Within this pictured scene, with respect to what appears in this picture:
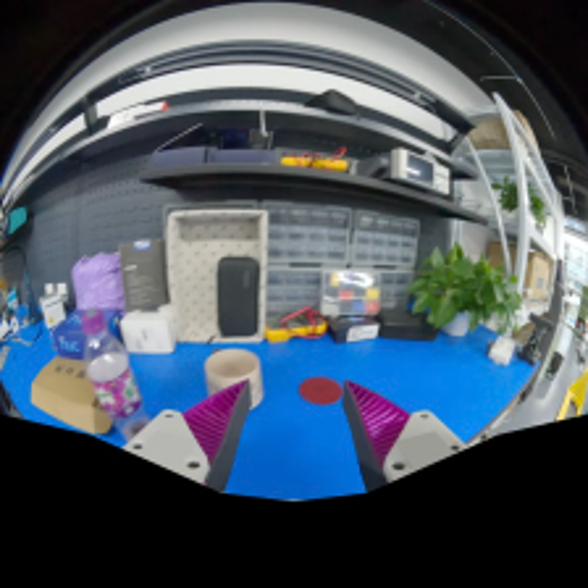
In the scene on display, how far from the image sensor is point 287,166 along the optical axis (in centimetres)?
46.2

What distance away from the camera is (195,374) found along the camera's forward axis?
456 mm

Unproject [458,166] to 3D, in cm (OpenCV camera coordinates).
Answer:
(61.2, -47.4, 58.6)

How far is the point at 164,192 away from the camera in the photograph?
668mm

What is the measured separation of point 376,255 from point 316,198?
0.301 metres

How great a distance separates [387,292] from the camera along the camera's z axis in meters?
0.784

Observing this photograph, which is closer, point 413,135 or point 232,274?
point 232,274

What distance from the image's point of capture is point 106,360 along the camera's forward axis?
0.165m

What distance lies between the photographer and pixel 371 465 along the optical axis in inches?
2.72

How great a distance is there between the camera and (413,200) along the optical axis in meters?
0.644

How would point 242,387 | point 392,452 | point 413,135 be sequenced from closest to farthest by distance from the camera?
point 392,452 → point 242,387 → point 413,135

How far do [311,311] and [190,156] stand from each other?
56.0cm

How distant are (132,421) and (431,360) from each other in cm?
67.3

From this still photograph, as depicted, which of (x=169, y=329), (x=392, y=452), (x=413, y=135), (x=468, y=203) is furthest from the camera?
(x=468, y=203)

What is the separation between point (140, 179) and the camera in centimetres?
39.7

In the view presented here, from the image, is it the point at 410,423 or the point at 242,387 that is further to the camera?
the point at 242,387

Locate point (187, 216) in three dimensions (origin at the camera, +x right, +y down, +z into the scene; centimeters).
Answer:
(-26.7, -19.1, 50.7)

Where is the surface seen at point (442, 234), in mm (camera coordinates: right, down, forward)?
(726, -286, 935)

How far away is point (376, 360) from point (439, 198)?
53.6cm

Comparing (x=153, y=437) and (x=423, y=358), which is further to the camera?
(x=423, y=358)

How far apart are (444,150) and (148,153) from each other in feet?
4.259

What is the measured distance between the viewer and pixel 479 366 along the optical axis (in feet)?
1.552

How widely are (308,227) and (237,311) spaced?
1.032ft
